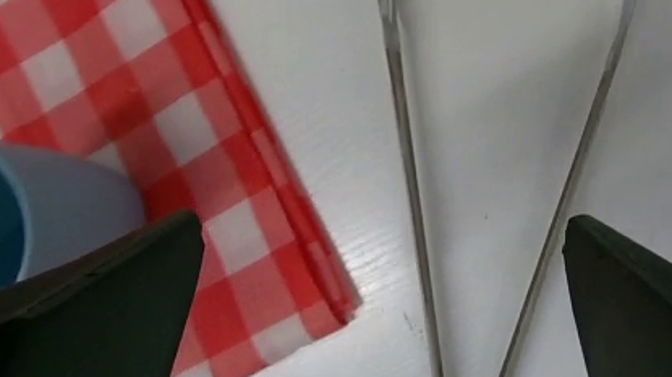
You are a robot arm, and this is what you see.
How far apart are the fingertips and the red checked cloth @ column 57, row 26, in cm? Round it. Answer in a sentence.
The red checked cloth lies roughly 29 cm from the fingertips.
